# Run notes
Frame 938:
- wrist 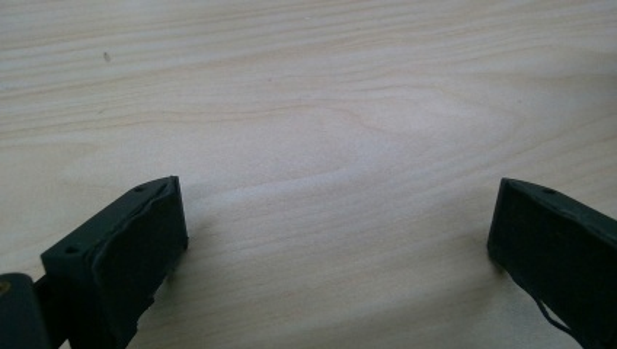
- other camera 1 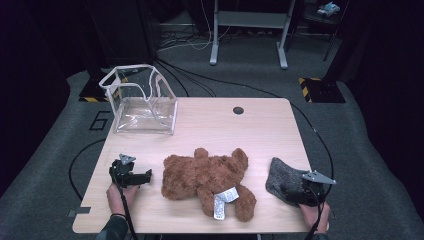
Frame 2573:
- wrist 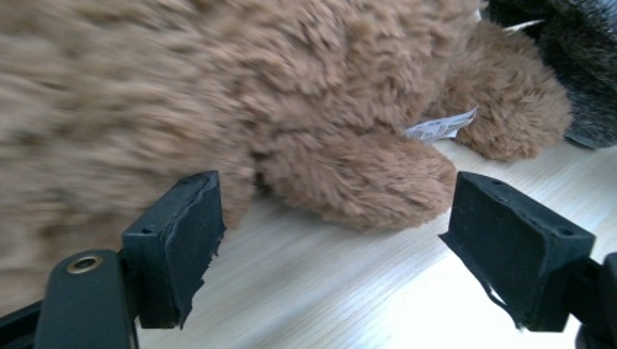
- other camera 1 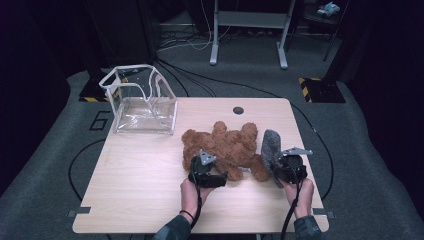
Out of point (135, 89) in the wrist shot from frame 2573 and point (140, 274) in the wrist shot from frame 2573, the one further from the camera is point (135, 89) in the wrist shot from frame 2573.
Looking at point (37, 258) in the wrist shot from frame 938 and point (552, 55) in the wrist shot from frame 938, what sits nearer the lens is point (37, 258) in the wrist shot from frame 938.
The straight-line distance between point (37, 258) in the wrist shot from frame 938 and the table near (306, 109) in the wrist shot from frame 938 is 9.9 centimetres.
